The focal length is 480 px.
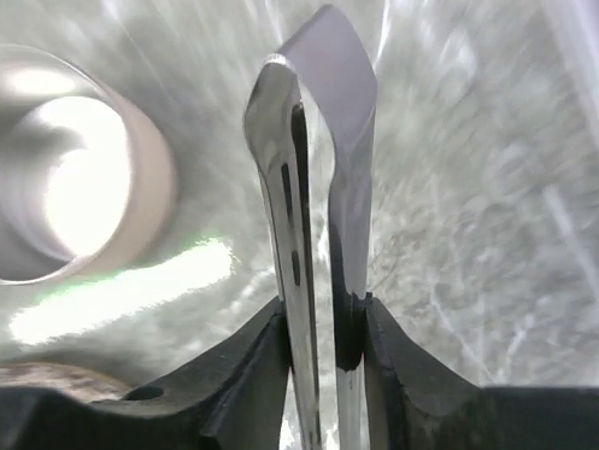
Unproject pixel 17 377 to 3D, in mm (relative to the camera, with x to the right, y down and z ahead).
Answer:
(-166, 90, 289)

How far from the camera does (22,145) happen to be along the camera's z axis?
30.2 centimetres

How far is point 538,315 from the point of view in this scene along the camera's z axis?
0.270m

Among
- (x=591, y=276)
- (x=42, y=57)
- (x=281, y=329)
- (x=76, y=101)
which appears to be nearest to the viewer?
(x=281, y=329)

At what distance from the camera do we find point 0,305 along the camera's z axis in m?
0.313

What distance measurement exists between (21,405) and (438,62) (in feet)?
0.958

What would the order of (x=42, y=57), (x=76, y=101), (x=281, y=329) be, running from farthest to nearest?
1. (x=76, y=101)
2. (x=42, y=57)
3. (x=281, y=329)

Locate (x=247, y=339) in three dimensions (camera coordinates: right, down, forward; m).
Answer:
(-0.011, 0.025, 0.106)

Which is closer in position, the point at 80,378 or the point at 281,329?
the point at 281,329

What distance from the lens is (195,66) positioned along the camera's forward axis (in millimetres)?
303

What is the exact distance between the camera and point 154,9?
12.11 inches

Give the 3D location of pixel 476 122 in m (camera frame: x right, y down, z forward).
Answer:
(0.107, -0.062, 0.279)

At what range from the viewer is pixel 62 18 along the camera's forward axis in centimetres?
31.5

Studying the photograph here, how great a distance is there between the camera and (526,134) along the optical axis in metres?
0.275

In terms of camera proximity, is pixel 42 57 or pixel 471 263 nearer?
pixel 42 57

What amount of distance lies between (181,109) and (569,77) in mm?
237

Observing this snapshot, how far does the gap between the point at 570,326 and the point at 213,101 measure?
10.09 inches

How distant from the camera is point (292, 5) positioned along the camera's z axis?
297 mm

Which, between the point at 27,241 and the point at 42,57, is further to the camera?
the point at 27,241

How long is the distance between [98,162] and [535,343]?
0.288 m

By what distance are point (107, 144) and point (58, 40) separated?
0.076m

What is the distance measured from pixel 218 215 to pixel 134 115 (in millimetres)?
73

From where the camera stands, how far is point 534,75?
0.906ft
